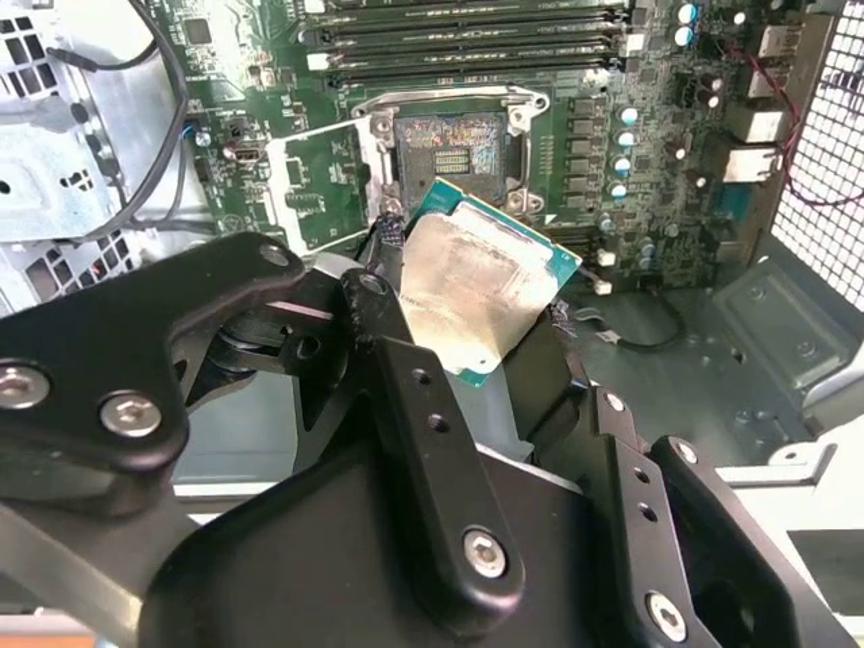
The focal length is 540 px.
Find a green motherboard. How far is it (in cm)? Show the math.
Pixel: (577, 114)
Edge pixels: (196, 144), (776, 144)
Size in pixels = 776 - 196 = 580 px
Actual size ≈ 29.9 cm
Distance = focal length · actual size / size in pixels = 540 · 29.9 / 580 = 27.8 cm
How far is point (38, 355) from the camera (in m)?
0.060
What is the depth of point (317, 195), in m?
0.307
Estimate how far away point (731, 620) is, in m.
0.086
